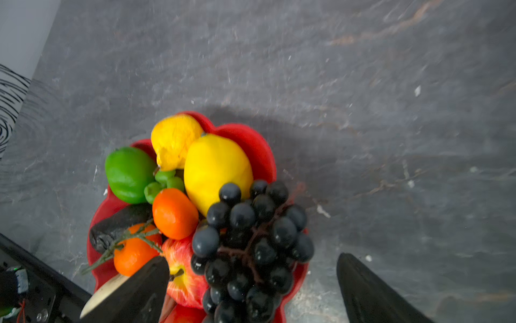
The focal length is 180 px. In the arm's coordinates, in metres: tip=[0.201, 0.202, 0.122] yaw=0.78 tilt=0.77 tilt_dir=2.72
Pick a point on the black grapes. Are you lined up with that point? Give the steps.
Black grapes: at (251, 242)
Going straight down, the gripper lands at: (263, 252)
Error right in the picture ≈ -0.009 m
Error up in the picture ≈ 0.004 m
Picture right, in the arm's axes = (cos(yaw), sin(yaw)) = (cos(0.78), sin(0.78)) = (0.711, 0.703)
Picture up, in the arm's axes = (-sin(yaw), cos(yaw)) = (-0.703, 0.711)
Move = error right * picture right + error up * picture up = -0.009 * (0.711, 0.703) + 0.004 * (-0.703, 0.711) = (-0.009, -0.003) m
Target = tip + move = (0.201, 0.202) + (-0.009, -0.003) = (0.192, 0.199) m
Distance to move = sqrt((-0.009)^2 + (-0.003)^2) = 0.009 m
Lined up (within 0.02 m)? 0.009 < 0.02, so yes
